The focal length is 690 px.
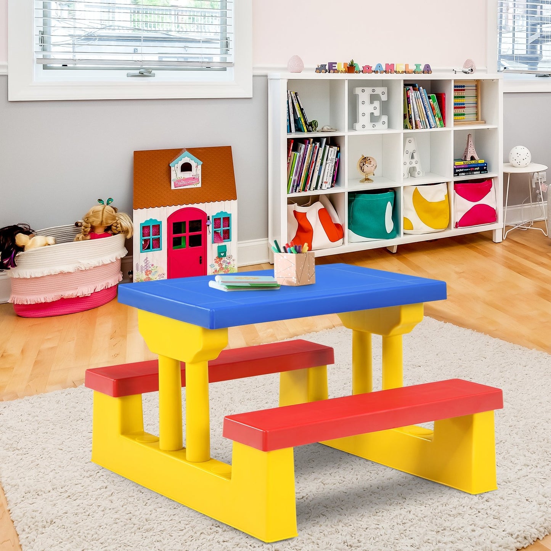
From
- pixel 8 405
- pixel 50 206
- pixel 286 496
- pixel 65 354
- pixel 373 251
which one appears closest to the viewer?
pixel 286 496

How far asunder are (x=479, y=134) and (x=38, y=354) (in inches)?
118

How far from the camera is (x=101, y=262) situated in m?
3.02

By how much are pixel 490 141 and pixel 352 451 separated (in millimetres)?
3005

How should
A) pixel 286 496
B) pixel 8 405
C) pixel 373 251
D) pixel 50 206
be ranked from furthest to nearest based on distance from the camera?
pixel 373 251, pixel 50 206, pixel 8 405, pixel 286 496

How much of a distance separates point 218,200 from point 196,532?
228cm

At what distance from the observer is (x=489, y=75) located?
3.99 m

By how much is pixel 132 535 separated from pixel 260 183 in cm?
258

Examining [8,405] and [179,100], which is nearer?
[8,405]

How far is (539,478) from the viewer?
152cm

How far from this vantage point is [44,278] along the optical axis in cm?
289

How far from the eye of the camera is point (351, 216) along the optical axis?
3770 mm

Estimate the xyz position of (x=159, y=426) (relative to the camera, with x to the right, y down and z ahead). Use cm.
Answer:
(-25, 33, 150)

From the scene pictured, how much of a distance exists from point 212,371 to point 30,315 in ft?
5.19

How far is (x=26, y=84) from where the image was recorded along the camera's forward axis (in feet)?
10.0

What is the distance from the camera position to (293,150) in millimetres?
3619

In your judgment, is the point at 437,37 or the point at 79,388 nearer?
the point at 79,388

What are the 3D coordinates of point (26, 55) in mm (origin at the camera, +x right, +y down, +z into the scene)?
(-1086, -963, 3031)

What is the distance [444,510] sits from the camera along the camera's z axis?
4.59 ft

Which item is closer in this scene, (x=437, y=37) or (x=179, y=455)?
(x=179, y=455)

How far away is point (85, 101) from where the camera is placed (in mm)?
3211

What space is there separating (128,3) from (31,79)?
62 centimetres

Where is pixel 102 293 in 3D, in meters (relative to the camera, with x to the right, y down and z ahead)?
(-0.77, 0.08, 3.08)
